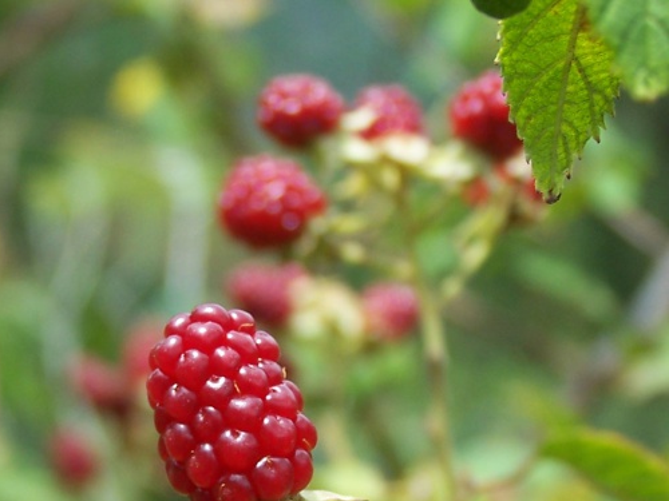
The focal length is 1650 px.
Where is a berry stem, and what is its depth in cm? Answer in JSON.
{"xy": [439, 404], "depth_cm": 25.1}
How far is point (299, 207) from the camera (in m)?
0.253
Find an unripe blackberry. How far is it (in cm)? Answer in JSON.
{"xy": [228, 413], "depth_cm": 17.2}
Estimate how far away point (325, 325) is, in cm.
32.3
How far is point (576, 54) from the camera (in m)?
0.158
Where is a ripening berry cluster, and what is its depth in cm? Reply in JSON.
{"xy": [317, 114], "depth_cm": 25.1}
